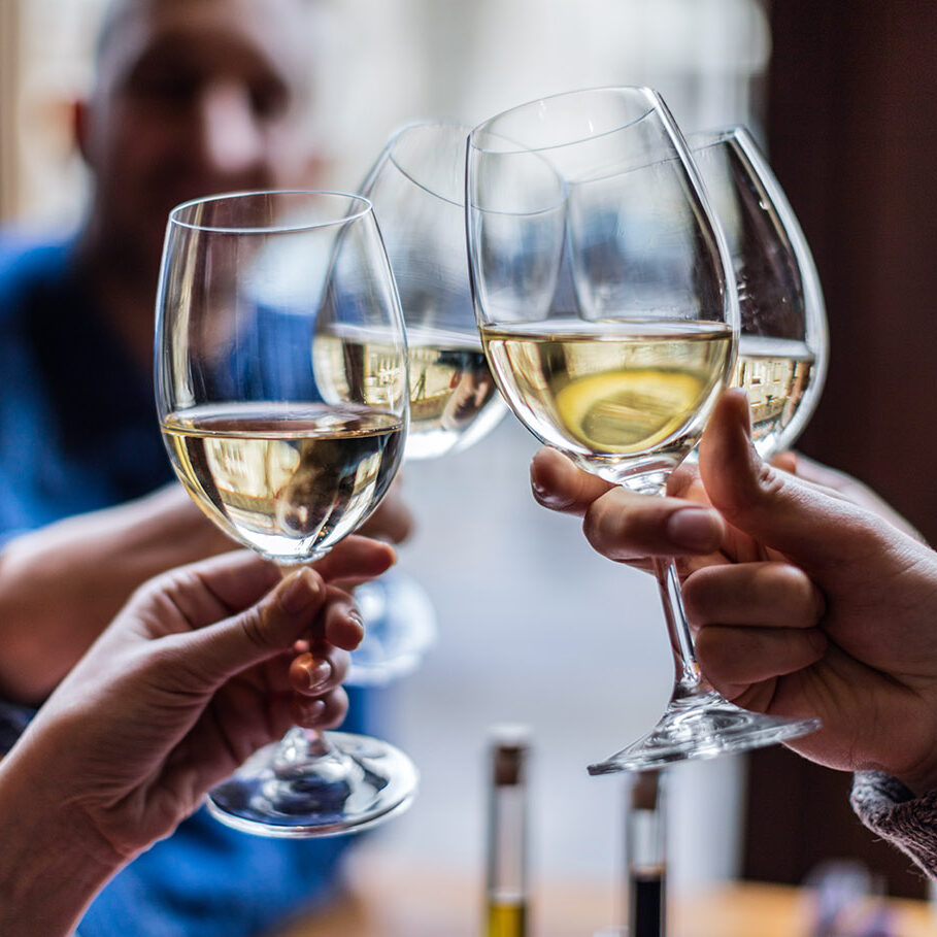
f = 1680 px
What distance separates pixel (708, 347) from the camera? 19.0 inches
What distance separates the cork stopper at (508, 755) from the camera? 27.1 inches
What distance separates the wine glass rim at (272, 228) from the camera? 20.7 inches
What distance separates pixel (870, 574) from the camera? 21.4 inches
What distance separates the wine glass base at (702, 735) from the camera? 19.7 inches
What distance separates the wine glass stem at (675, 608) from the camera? 20.9 inches
